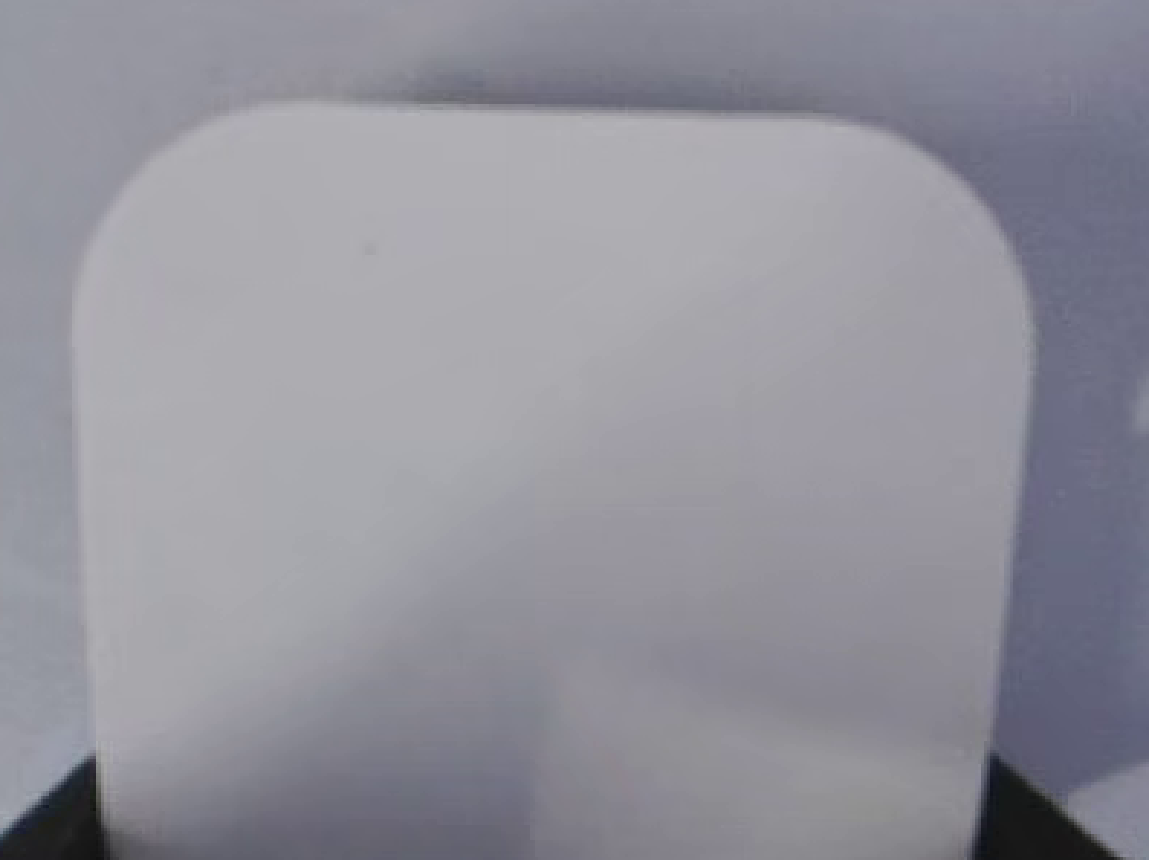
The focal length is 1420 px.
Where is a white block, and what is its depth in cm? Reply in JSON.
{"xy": [551, 670], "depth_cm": 9.6}
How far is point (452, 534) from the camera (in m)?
0.09
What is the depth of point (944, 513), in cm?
9.3
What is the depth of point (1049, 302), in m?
0.12
